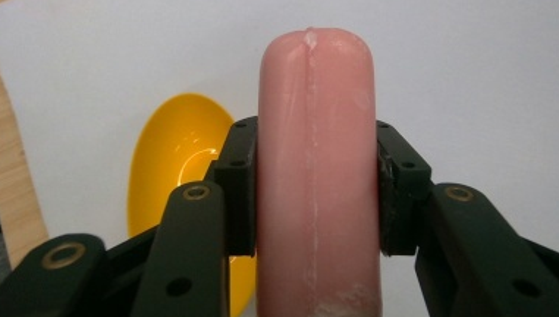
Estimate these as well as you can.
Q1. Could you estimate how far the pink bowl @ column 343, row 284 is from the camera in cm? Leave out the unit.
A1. can't see any pink bowl

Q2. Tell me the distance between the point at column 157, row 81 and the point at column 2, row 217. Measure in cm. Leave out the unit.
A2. 14.7

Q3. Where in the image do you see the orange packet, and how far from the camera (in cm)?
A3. not visible

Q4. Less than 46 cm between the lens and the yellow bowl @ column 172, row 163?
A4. yes

